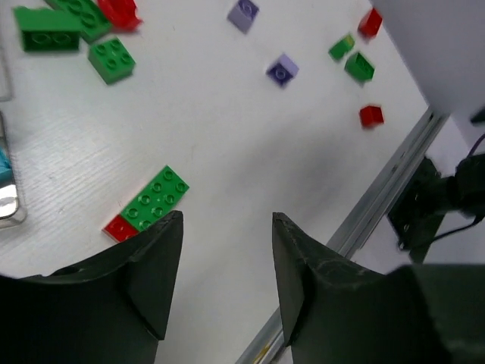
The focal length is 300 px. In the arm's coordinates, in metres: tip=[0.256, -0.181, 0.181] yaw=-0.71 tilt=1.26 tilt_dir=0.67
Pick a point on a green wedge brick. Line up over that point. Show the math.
Green wedge brick: pixel (48, 29)
Going straight down, the gripper lands at: (144, 248)
Error right in the image ≈ -0.111 m
Error up in the image ≈ 0.174 m
Image right, in the arm's axes = (cos(yaw), sin(yaw)) = (cos(-0.71), sin(-0.71)) = (0.758, -0.652)
Image up, in the arm's axes = (-sin(yaw), cos(yaw)) = (0.652, 0.758)
Move = error right * image right + error up * image up = -0.111 * (0.758, -0.652) + 0.174 * (0.652, 0.758) = (0.029, 0.204) m
Target = tip + move = (0.256, -0.181) + (0.029, 0.204) = (0.285, 0.023) m
Length of the move = sqrt(0.029^2 + 0.204^2) = 0.206 m
Lined up before the move (within 0.02 m)? 0.206 >= 0.02, so no
